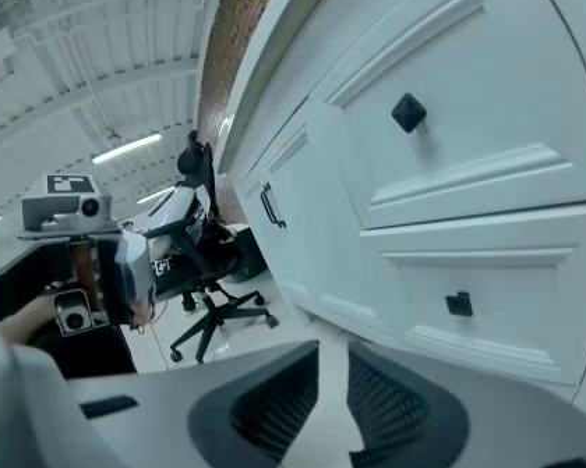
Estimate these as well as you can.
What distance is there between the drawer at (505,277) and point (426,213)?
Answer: 10.9 cm.
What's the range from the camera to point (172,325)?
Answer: 164.9 cm.
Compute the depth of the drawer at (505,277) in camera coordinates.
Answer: 14.0 cm.
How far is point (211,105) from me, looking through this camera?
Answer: 212.8 cm.
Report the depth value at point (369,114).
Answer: 21.4 cm.
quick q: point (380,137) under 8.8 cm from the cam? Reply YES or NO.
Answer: NO.
